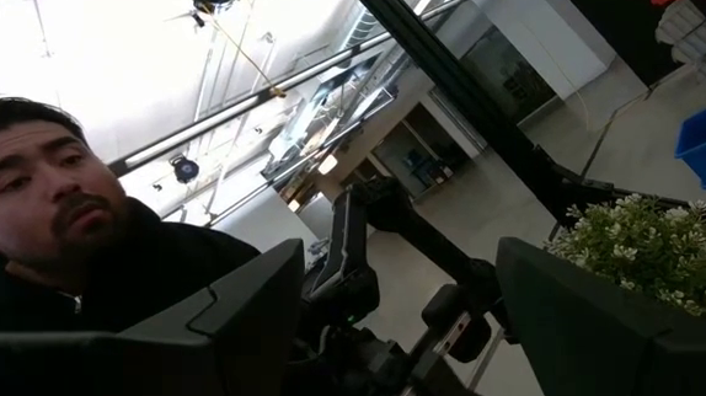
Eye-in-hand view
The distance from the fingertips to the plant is 0.382 m.
